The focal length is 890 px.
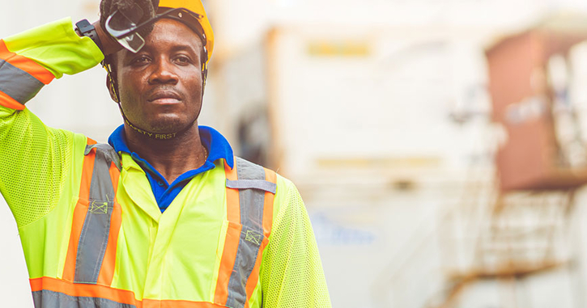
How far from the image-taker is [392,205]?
17696mm

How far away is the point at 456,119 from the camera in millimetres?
17922

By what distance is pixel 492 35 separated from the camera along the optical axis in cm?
1850

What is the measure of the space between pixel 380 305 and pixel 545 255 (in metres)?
3.32

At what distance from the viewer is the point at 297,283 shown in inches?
89.3

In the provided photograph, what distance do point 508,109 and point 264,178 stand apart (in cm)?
1471

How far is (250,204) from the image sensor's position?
2264 millimetres

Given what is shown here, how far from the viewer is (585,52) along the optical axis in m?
16.5

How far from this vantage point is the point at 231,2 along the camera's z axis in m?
18.0

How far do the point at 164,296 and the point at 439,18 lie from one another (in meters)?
17.4

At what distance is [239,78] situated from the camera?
1786 centimetres

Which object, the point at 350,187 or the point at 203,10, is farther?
the point at 350,187

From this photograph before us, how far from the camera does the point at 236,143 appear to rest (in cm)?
1798

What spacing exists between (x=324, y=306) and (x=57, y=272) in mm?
677

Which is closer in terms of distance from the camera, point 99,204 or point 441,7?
point 99,204

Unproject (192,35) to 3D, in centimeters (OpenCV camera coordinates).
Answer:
(-26, -31, 229)

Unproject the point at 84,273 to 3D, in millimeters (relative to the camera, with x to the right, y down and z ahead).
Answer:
(-494, 283, 2098)

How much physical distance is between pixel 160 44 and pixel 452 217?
16.2m

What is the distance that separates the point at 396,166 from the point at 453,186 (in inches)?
52.1

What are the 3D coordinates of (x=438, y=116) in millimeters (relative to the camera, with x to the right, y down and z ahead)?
(2920, -767, 17871)

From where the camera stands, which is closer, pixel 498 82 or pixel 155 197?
pixel 155 197
